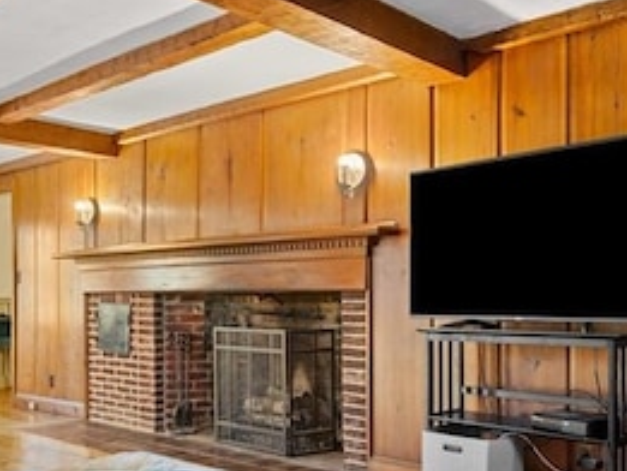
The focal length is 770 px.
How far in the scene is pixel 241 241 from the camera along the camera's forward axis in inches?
194

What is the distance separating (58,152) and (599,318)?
4.39 metres

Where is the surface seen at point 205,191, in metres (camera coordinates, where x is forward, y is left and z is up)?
(5.46, 0.77, 0.30)

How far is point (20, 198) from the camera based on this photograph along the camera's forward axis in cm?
734

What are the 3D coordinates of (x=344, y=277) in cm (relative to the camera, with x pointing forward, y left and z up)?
(442, -18, -25)

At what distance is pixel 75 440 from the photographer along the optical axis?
531 centimetres

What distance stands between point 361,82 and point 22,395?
4.58 metres

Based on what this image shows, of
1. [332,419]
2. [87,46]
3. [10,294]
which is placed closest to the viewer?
[87,46]

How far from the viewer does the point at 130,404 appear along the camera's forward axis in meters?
5.90

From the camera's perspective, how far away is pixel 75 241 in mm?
6663

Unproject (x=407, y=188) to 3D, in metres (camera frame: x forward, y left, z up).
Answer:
(4.26, -0.51, 0.24)

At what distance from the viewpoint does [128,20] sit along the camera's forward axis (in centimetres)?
374

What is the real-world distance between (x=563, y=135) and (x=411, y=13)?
35.7 inches

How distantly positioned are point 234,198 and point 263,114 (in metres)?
0.59

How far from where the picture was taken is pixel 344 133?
15.1ft

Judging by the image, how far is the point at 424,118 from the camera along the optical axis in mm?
4238

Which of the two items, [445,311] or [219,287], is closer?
[445,311]

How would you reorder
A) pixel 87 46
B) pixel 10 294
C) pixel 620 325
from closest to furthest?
pixel 620 325, pixel 87 46, pixel 10 294

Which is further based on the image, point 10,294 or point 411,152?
point 10,294

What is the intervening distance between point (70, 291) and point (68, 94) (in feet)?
8.16

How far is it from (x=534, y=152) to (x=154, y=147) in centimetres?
334

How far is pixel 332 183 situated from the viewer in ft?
15.3

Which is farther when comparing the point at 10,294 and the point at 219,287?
the point at 10,294
